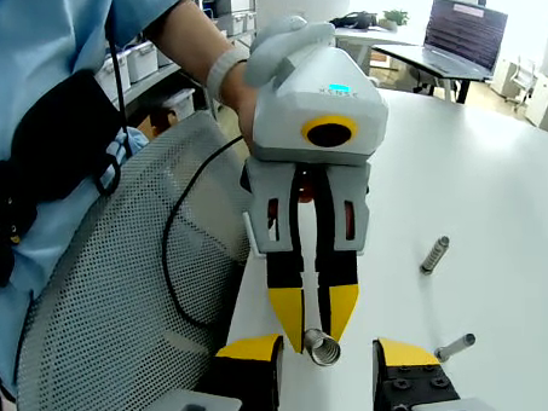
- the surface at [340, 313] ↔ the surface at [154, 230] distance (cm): 19.4
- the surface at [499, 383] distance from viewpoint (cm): 13.7
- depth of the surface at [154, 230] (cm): 24.2
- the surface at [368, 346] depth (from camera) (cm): 20.7
